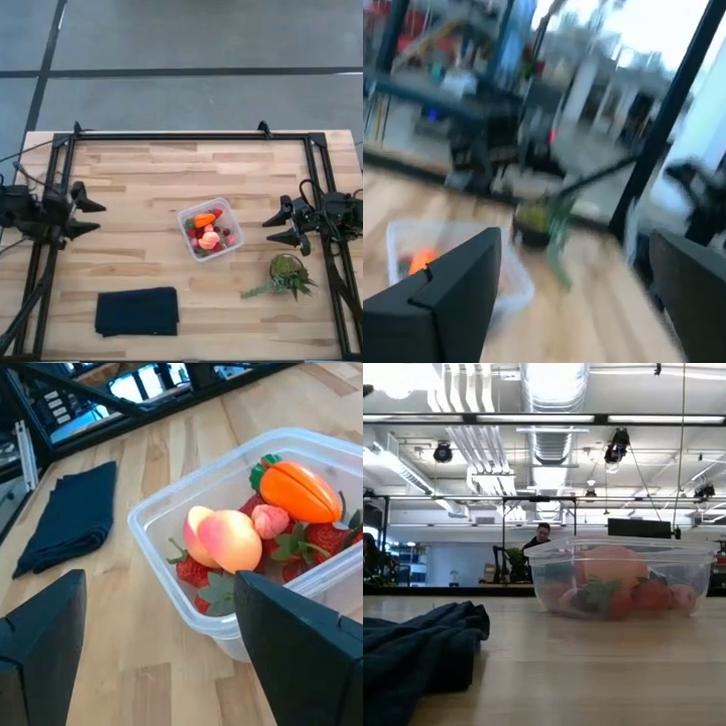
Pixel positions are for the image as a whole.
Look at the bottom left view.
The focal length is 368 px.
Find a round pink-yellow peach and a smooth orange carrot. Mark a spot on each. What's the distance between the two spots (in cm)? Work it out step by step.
Round pink-yellow peach: pixel (227, 538), depth ≈ 24.2 cm
Smooth orange carrot: pixel (299, 491), depth ≈ 23.8 cm
Offset across the image ≈ 5.6 cm
Depth offset = 24.2 − 23.8 = 0.4 cm
Total distance = √(offset across the image² + depth offset²) = √(5.6² + 0.4²) = 5.6 cm
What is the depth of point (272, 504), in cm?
25.8
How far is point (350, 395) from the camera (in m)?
0.482
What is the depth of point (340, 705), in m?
0.064
